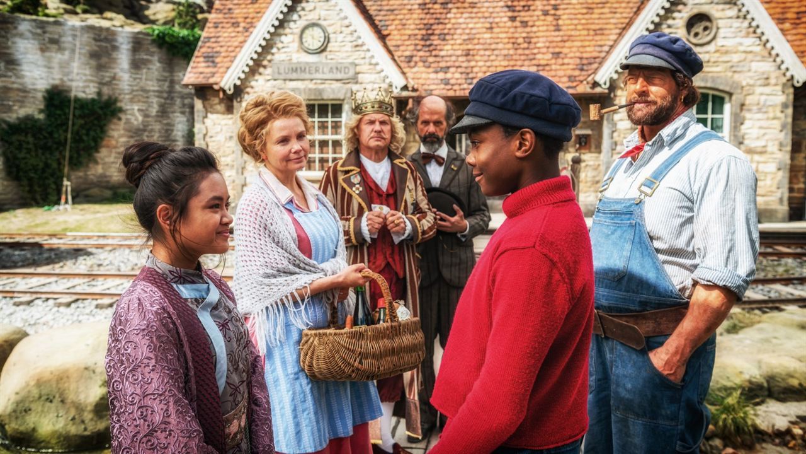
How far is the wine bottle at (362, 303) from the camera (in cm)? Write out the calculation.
Edge pixels: (363, 286), (363, 325)
Physical size ~ 19.6 cm
Size in the image = 325 - 286 = 39 px
Focal length ~ 600 px
Depth = focal length * physical size / size in the image = 600 * 19.6 / 39 = 301.5 cm
